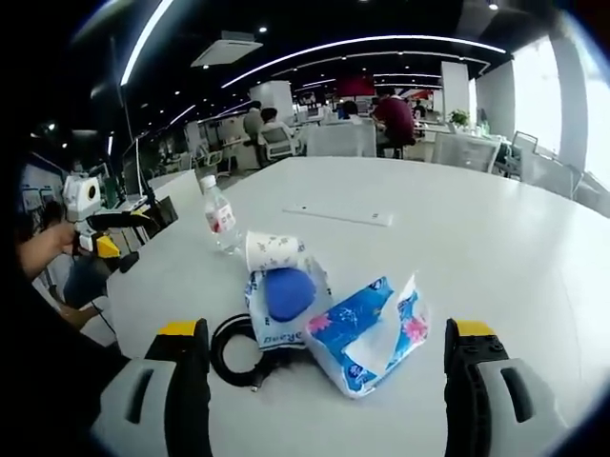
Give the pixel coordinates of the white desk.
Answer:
(496, 239)

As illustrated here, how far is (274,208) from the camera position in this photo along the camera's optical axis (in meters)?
0.600

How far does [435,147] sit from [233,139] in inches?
208.78

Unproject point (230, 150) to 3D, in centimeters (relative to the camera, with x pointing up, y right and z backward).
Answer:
(192.9, -215.8, -416.2)

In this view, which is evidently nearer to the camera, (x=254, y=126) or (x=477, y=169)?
(x=477, y=169)

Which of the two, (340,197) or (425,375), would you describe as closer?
(425,375)

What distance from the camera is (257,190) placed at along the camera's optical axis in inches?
30.14

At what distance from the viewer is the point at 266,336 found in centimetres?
22.7

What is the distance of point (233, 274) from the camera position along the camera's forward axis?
1.231ft

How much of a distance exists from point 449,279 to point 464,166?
0.962m

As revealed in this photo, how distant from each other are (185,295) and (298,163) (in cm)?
88.2

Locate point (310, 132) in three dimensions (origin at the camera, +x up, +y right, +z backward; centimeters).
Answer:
(65.8, -7.1, -122.0)

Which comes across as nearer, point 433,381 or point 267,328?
point 433,381

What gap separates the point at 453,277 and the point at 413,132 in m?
2.497

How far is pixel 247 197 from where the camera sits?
2.362 feet

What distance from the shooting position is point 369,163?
90.2 centimetres

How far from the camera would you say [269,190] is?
74.0 centimetres

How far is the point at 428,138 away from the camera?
2318 mm
